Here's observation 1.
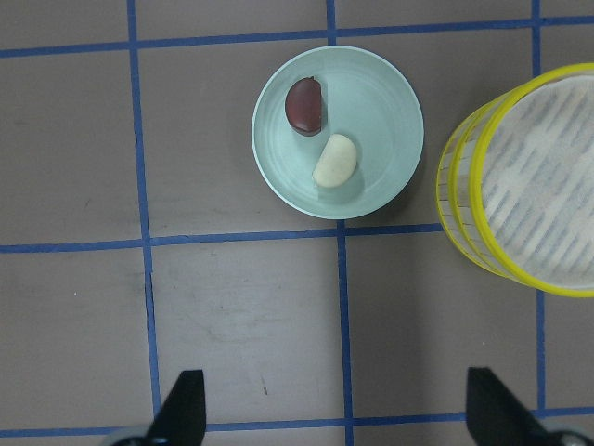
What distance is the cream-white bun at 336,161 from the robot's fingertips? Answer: About 34.7 cm
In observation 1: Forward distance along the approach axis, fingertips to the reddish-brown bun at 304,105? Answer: About 33.5 cm
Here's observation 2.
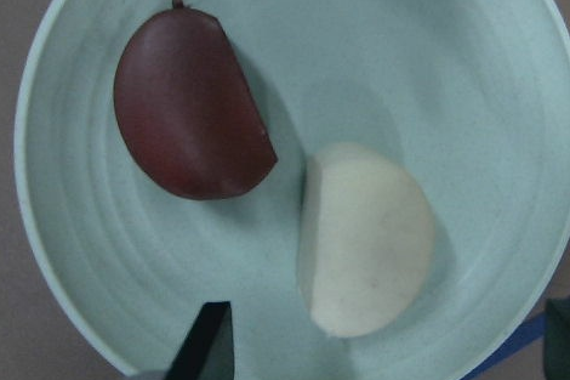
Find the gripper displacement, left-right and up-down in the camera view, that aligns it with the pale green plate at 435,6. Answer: Right 2.4 cm / up 9.4 cm
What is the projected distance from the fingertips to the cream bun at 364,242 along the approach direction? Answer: About 2.4 cm
